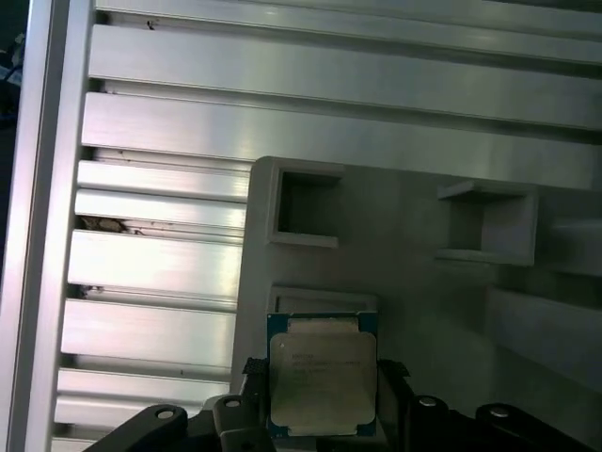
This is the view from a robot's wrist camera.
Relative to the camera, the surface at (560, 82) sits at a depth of 22 cm.
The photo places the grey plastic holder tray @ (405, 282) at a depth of 21 cm.
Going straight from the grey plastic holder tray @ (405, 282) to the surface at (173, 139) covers 15 cm.
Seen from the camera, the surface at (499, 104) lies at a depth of 22 cm.
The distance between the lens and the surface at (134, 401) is 21 cm.
